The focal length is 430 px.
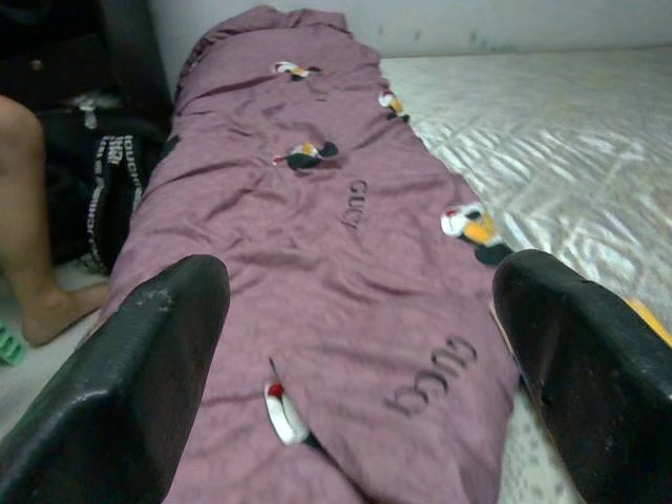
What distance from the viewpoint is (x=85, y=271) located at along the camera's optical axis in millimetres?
1076

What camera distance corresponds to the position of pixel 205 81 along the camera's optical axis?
37.69 inches

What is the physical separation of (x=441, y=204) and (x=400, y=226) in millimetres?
74

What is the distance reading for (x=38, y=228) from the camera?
0.81 meters

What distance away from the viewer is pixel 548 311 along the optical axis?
0.259ft

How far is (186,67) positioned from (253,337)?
1019mm

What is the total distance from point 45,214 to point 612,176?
3.311ft

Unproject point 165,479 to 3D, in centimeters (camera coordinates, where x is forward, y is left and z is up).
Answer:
(7.2, 2.9, -3.8)

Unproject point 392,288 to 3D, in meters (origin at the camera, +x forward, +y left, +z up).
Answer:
(0.427, -0.053, -0.035)

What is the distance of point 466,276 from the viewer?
0.45 metres

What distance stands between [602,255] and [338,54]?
2.750 feet

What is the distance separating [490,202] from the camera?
61.4cm

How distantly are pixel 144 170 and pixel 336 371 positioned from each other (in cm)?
84.9

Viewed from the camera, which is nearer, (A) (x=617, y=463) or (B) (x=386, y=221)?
(A) (x=617, y=463)

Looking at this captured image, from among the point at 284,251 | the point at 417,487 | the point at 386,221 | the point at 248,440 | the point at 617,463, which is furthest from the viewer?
the point at 386,221

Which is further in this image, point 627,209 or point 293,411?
point 627,209

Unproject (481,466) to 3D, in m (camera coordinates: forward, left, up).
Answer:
(0.251, -0.084, -0.126)

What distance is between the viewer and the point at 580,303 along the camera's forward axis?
2.78 inches

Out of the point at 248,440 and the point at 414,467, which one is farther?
the point at 248,440

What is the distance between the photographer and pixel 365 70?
104.2 centimetres

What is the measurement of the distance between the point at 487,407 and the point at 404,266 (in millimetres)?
204

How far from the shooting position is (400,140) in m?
0.72

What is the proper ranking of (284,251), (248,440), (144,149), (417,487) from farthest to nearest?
(144,149) > (284,251) > (248,440) > (417,487)
